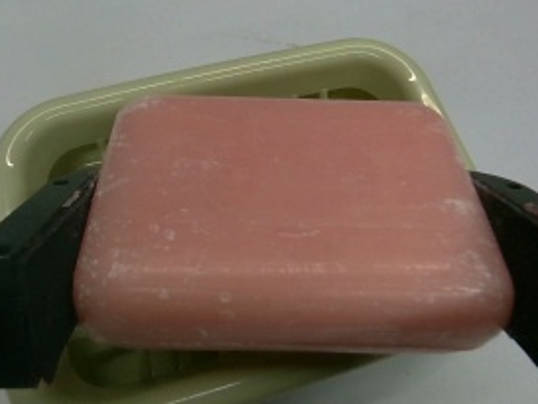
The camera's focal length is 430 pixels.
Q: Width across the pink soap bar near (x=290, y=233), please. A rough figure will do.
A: Maybe 5 centimetres.
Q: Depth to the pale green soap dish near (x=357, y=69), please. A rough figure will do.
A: 13 centimetres, roughly.
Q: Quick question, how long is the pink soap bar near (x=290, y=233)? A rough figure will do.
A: around 7 centimetres
